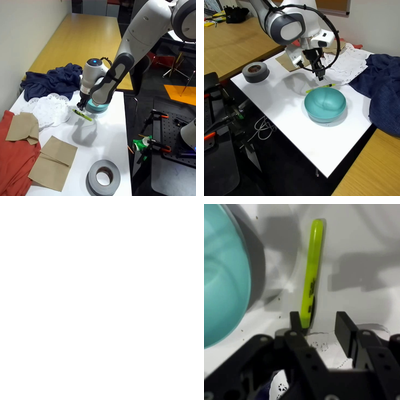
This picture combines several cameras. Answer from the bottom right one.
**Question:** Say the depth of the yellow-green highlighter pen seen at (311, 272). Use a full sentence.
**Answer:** The range from the camera to the yellow-green highlighter pen seen at (311, 272) is 221 millimeters.

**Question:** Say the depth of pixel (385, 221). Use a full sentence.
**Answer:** The range from the camera to pixel (385, 221) is 214 millimeters.

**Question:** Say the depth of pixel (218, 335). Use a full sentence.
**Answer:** The range from the camera to pixel (218, 335) is 190 millimeters.

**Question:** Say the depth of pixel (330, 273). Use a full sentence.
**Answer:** The range from the camera to pixel (330, 273) is 236 millimeters.

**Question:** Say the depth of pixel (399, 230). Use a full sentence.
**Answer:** The range from the camera to pixel (399, 230) is 220 millimeters.

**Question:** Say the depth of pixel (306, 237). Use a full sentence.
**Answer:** The range from the camera to pixel (306, 237) is 213 millimeters.

